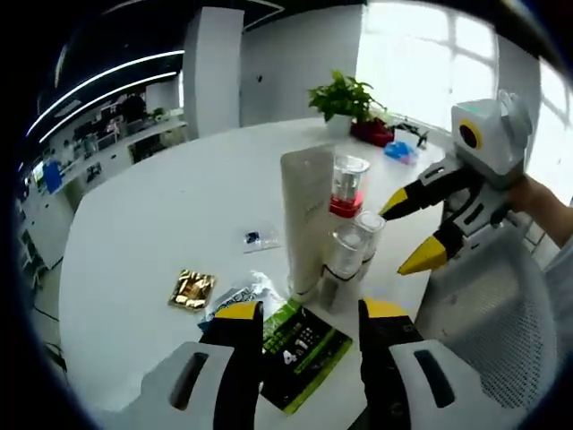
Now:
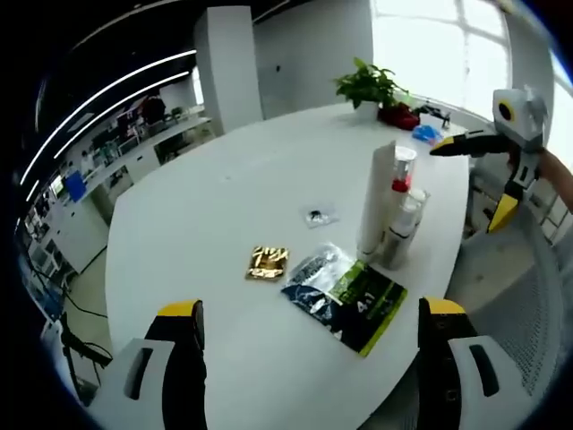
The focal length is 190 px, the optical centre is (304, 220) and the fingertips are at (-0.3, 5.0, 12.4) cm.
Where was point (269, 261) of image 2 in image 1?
[193, 288]
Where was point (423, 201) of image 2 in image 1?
[376, 230]
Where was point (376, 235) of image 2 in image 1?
[310, 270]
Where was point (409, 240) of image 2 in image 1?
[356, 280]
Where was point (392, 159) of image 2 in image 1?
[329, 171]
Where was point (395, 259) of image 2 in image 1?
[336, 302]
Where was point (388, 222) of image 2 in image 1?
[324, 257]
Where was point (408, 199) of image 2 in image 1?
[352, 229]
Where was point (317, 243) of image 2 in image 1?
[248, 272]
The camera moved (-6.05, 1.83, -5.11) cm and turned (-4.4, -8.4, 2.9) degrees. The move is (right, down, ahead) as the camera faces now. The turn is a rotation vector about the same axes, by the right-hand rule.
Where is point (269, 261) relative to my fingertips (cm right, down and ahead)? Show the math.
Match in image 1: (193, 288)
Lens distortion: too large to triangulate
Depth ≈ 30.1 cm
Right of the camera ≈ -5.8 cm
Down from the camera ≈ 6.7 cm
Offset = (right, down, depth) − fingertips = (-5.8, 6.7, 30.1) − (-0.3, 5.0, 12.4) = (-5.5, 1.7, 17.7) cm
Would closing now pinch that exact spot? no
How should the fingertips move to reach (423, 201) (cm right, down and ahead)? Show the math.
Match in image 1: (376, 230)
Lens distortion: too large to triangulate
Depth ≈ 20.5 cm
Right of the camera ≈ 15.1 cm
Down from the camera ≈ -2.5 cm
Offset = (right, down, depth) − fingertips = (15.1, -2.5, 20.5) − (-0.3, 5.0, 12.4) = (15.4, -7.5, 8.1) cm
Would closing now pinch that exact spot? no
